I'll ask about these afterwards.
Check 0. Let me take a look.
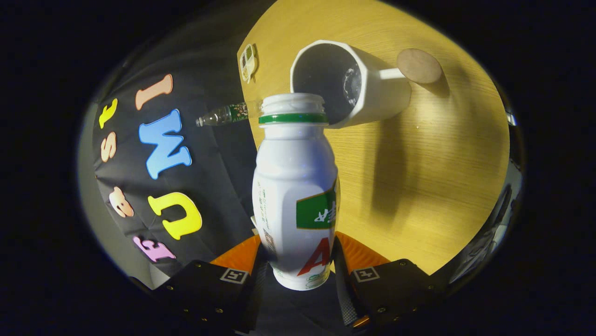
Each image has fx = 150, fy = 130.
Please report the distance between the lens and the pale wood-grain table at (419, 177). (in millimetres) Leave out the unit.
152

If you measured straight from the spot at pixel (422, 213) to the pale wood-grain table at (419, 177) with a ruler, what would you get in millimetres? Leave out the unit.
67

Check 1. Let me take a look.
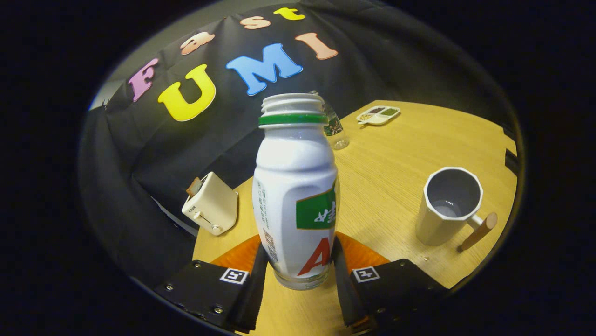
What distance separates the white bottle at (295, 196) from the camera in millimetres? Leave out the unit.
76

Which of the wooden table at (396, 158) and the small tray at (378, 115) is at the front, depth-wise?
wooden table

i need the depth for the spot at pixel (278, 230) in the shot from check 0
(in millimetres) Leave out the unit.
83

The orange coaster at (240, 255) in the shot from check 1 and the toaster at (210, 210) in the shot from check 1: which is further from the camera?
toaster

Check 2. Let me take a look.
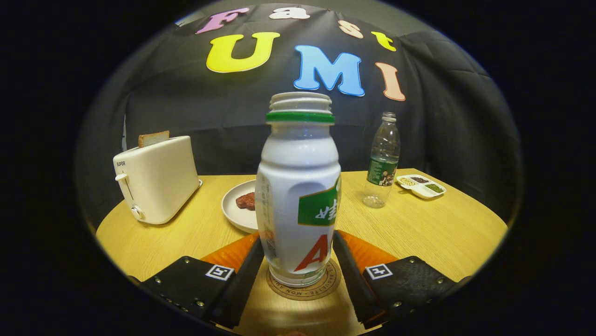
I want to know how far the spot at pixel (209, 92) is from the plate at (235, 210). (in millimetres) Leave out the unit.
528

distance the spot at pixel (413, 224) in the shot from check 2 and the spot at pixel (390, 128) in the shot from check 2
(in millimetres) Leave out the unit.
227

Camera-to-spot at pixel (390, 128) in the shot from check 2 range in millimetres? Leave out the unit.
256

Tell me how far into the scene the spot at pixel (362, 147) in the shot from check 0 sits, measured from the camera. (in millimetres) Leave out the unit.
209

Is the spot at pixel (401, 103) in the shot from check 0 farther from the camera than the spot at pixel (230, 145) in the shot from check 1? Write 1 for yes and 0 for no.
0

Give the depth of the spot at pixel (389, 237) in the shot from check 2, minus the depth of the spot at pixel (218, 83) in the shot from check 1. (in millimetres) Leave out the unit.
-343

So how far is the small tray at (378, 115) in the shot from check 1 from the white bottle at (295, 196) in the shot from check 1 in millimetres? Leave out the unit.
644

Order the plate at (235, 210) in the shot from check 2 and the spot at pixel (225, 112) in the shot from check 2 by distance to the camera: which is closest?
plate at (235, 210) in the shot from check 2

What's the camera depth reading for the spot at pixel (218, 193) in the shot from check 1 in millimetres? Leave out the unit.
435

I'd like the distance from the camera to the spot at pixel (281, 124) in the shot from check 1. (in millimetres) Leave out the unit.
74

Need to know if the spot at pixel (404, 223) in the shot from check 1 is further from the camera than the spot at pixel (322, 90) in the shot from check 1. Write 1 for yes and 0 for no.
0

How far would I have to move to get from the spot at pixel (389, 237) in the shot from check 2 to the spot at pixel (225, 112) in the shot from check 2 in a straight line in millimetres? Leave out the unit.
646

